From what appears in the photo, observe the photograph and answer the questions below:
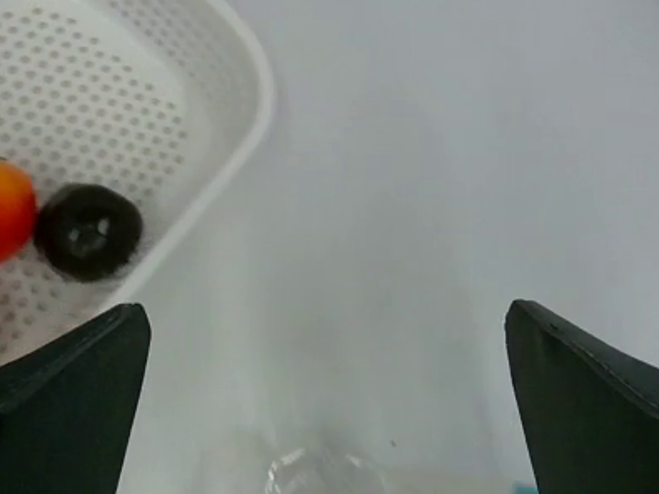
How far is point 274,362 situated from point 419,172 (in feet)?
0.71

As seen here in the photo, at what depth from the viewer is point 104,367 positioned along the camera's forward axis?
0.398 feet

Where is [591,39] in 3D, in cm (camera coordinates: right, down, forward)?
(29.0, -23.1, 71.9)

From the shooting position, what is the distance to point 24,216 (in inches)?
14.97

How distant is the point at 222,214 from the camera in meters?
0.49

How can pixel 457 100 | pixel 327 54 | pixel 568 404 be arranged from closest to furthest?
1. pixel 568 404
2. pixel 327 54
3. pixel 457 100

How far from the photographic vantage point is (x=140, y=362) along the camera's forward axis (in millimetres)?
147

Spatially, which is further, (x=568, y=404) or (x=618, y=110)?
(x=618, y=110)

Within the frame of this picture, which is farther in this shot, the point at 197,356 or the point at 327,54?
the point at 327,54

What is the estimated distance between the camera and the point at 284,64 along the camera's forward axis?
21.64 inches

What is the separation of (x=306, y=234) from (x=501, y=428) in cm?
22.8

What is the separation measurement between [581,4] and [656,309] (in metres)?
0.35

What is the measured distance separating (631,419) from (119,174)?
431 millimetres

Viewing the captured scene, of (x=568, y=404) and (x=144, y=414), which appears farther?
(x=144, y=414)

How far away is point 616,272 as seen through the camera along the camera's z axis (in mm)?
640

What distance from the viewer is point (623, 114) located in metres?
0.71

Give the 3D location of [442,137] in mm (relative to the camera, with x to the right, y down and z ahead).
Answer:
(104, -100, 597)

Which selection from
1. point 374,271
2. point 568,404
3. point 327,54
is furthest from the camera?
point 327,54

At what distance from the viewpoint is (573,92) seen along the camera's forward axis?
683 millimetres

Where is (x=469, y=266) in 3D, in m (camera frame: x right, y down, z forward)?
(0.122, 0.017, 0.572)

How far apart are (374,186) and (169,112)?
179mm

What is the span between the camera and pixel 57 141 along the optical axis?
1.491 feet

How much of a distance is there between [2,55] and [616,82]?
2.003 ft
